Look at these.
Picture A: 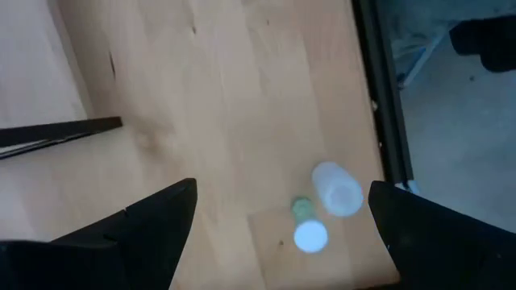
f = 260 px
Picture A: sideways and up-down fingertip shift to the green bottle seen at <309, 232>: right: 1 inch, down: 3 inches
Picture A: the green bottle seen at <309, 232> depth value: 8 inches
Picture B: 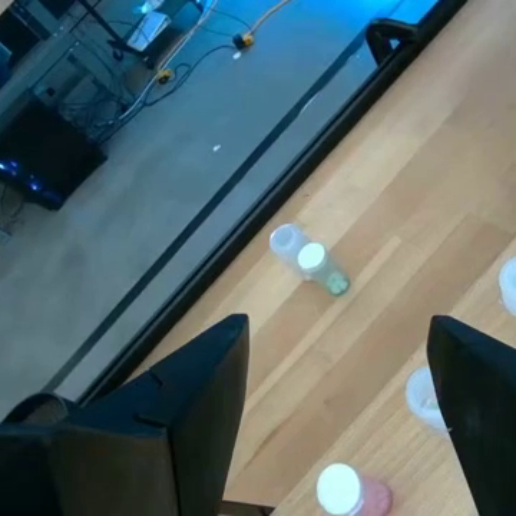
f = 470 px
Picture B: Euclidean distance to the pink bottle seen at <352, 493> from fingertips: 7 inches
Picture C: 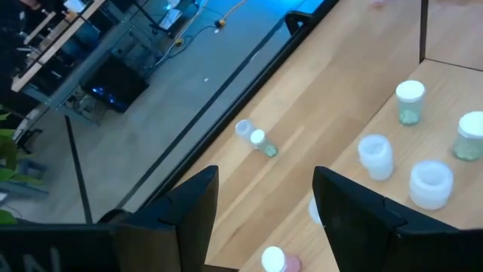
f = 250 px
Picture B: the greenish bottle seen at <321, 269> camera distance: 16 inches
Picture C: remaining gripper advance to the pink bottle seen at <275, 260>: 4 inches
